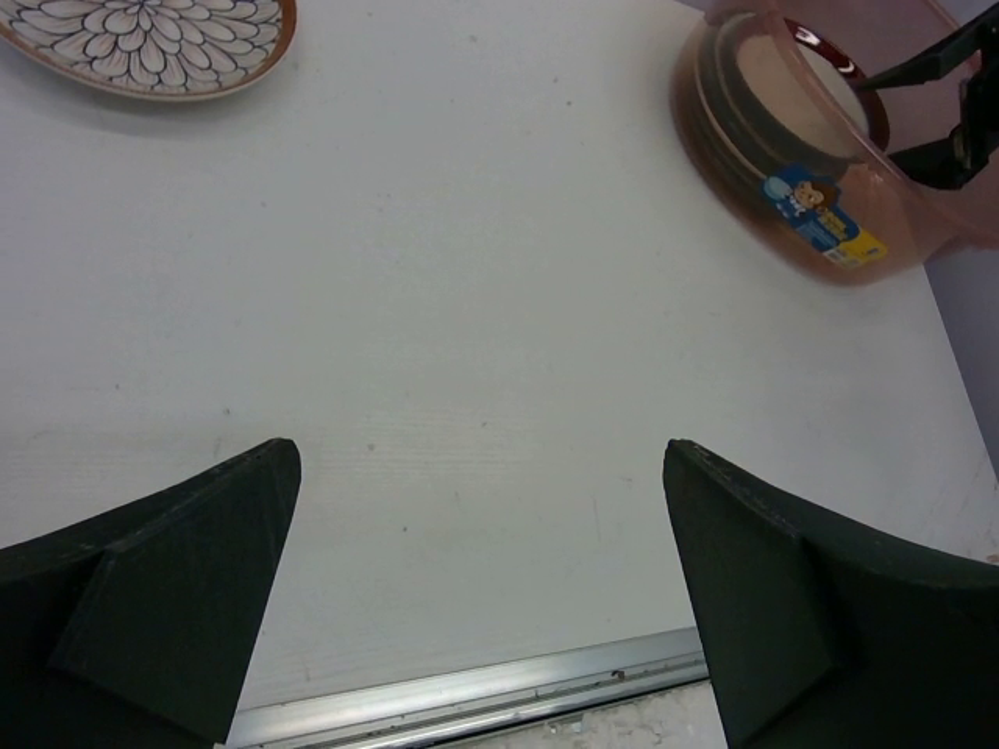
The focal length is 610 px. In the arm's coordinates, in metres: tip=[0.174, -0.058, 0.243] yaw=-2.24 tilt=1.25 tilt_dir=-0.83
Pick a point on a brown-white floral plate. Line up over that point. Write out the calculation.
Brown-white floral plate: at (149, 38)
Where the gripper would land: (318, 534)
Error right in the image ~ -0.146 m
Error up in the image ~ 0.330 m
Image right, in the arm's axes = (cos(yaw), sin(yaw)) = (cos(-2.24), sin(-2.24)) = (-0.620, -0.784)
Image up, in the arm's axes = (-sin(yaw), cos(yaw)) = (0.784, -0.620)
Move = error right * image right + error up * image up = -0.146 * (-0.620, -0.784) + 0.330 * (0.784, -0.620) = (0.349, -0.090) m
Goal = tip + move = (0.174, -0.058) + (0.349, -0.090) = (0.523, -0.148) m
Length of the move = sqrt(0.349**2 + (-0.090)**2) = 0.360 m
Lined up before moving (within 0.02 m)? 0.360 >= 0.02, so no
